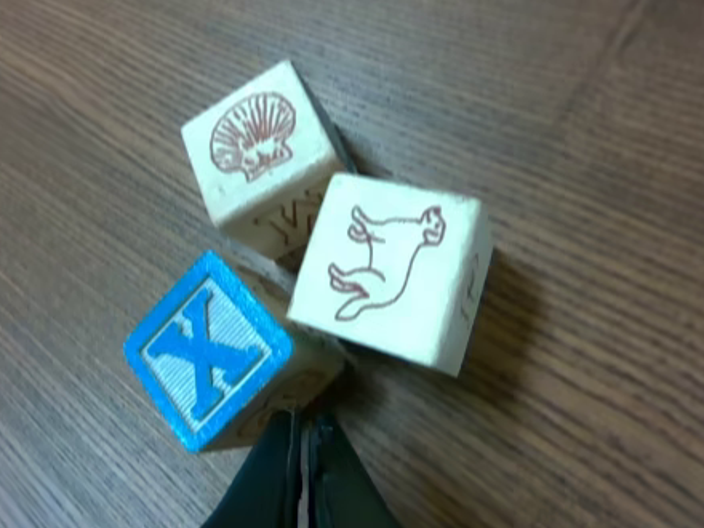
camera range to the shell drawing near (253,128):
11.2 centimeters
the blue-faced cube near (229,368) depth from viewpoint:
9.8 centimeters
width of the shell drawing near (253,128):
2.0 centimeters
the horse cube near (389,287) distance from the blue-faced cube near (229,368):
3.4 centimeters
